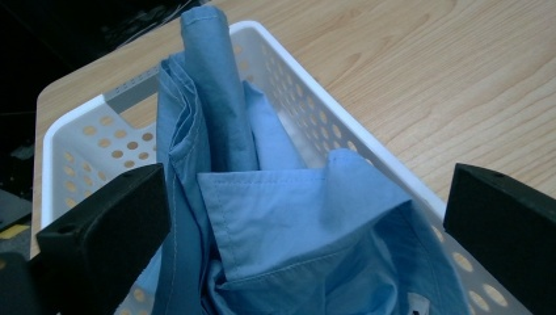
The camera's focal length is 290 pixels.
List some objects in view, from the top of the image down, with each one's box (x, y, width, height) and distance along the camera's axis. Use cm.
- blue cloth: [140, 5, 327, 310]; 12.8 cm
- white plastic basket: [41, 21, 489, 293]; 21.5 cm

